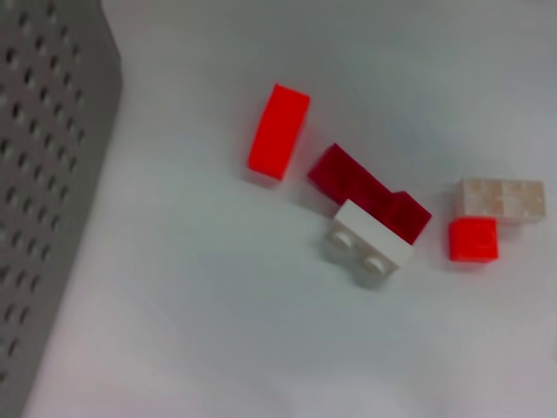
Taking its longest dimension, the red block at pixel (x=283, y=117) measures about 4 centimetres.
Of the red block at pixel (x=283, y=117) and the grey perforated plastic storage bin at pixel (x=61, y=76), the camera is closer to the grey perforated plastic storage bin.
